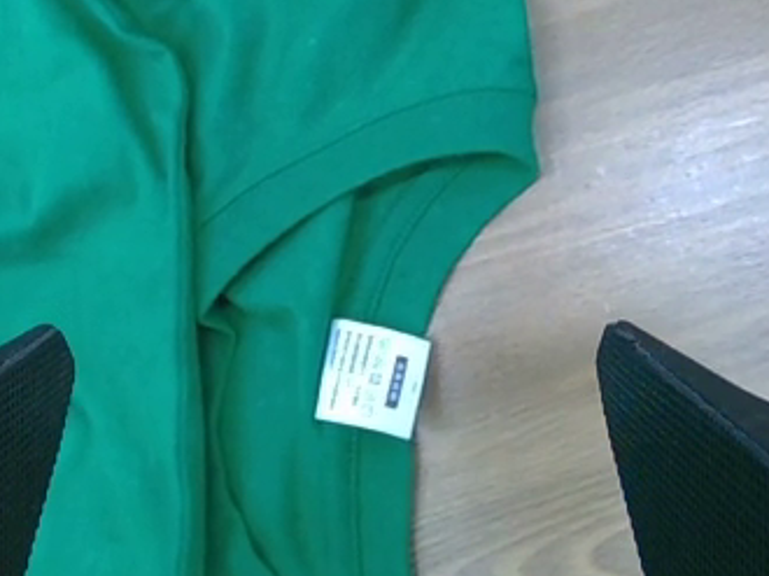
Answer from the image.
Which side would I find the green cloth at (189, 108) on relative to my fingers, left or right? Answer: Easy: left.
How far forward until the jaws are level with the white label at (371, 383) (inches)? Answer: 2.3in along the approach axis.
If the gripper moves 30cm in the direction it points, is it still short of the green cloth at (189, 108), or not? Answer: no
